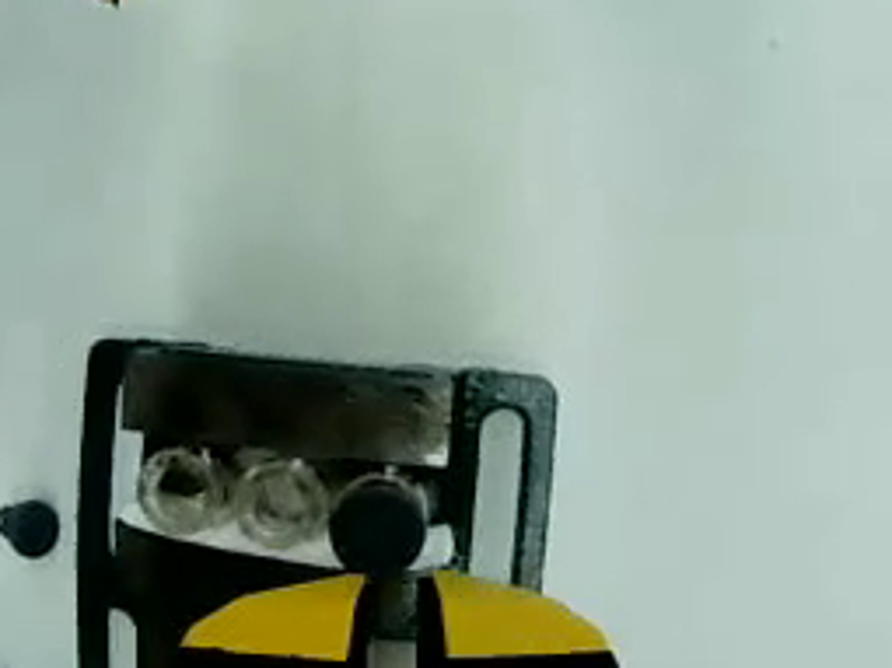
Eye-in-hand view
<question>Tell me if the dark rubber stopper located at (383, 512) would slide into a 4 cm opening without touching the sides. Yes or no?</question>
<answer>Yes</answer>
